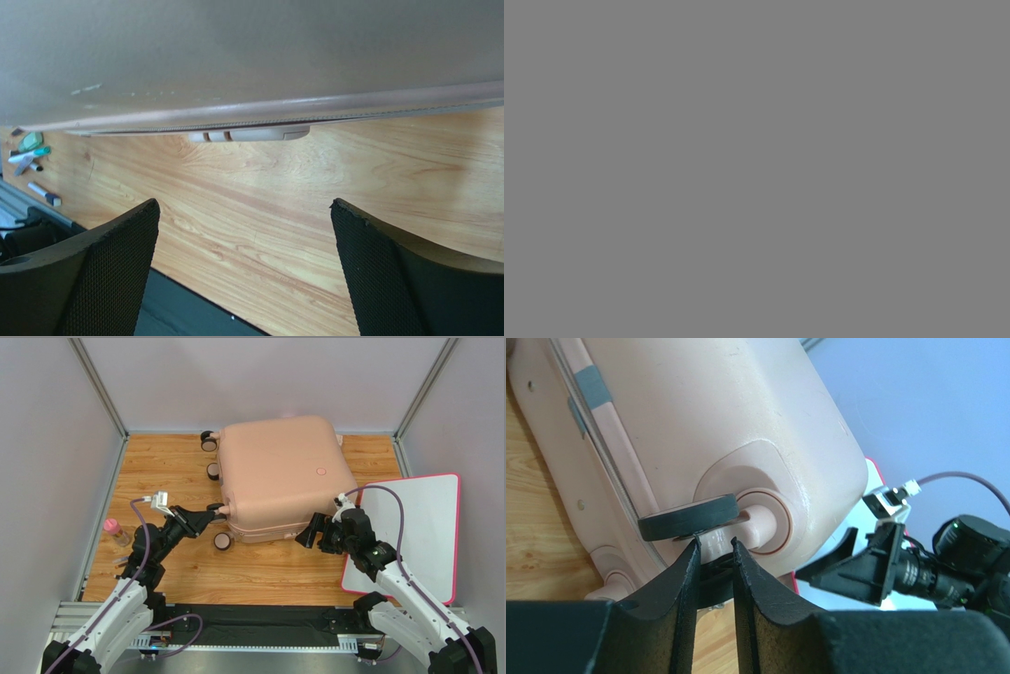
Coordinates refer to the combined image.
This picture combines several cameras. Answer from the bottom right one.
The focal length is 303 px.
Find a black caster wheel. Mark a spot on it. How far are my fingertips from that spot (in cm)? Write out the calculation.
Where the fingertips would meet: at (716, 546), depth ≈ 14.9 cm
Black caster wheel: at (688, 525), depth ≈ 15.6 cm
Ahead = object depth − fingertip depth = 15.6 − 14.9 = 0.7 cm
Right of the fingertips ≈ -1.5 cm
Down from the fingertips ≈ -1.0 cm
Distance = √(ahead² + right² + down²) = √(0.7² + (-1.5)² + (-1.0)²) = 1.9 cm
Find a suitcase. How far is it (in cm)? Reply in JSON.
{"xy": [695, 415], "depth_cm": 21.4}
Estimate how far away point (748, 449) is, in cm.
21.4
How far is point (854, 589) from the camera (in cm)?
35.7
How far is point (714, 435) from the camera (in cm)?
21.3
